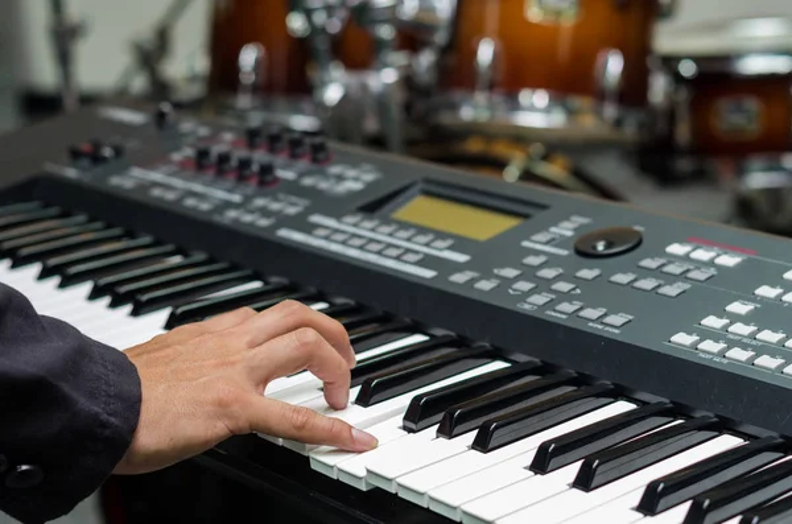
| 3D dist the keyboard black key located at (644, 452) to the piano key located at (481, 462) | 8 centimeters |
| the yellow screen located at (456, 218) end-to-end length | 8 centimeters |
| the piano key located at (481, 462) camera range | 87 centimeters |
